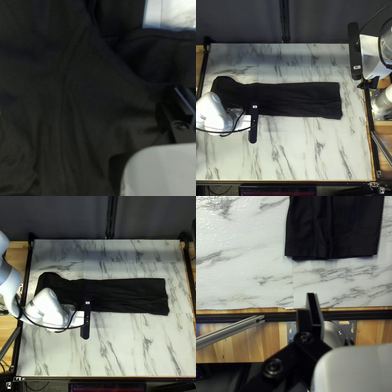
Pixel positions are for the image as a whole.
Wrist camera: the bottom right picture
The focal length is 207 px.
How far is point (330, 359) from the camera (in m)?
0.076
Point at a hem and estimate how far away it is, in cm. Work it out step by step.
Location: (331, 255)
Endpoints: (284, 254), (376, 252)
Size in the image = sqrt((376 - 284)^2 + (254 - 252)^2) = 92 px
Physical size: about 21.0 cm
Depth = focal length * physical size / size in the image = 207 * 21.0 / 92 = 47.2 cm
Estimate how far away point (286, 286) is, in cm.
52.2
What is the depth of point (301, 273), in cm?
51.0
